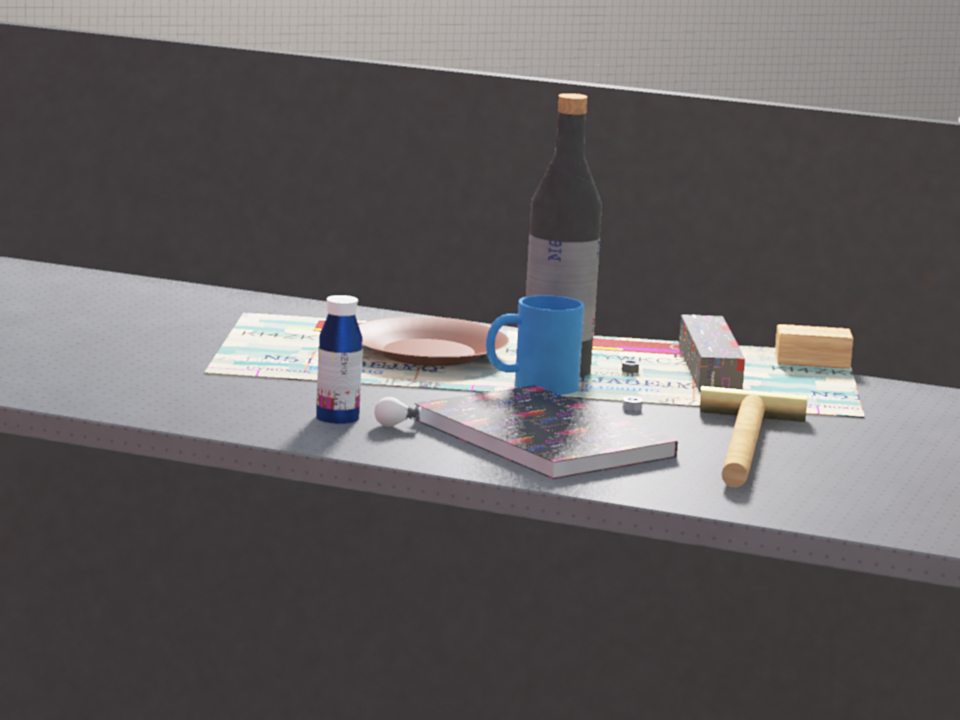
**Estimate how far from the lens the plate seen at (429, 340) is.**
298 cm

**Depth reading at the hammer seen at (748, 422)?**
265 cm

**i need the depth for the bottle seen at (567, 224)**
282 cm

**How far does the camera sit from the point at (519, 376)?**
281 cm

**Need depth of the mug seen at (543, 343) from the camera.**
278 cm

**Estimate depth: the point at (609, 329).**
342 cm

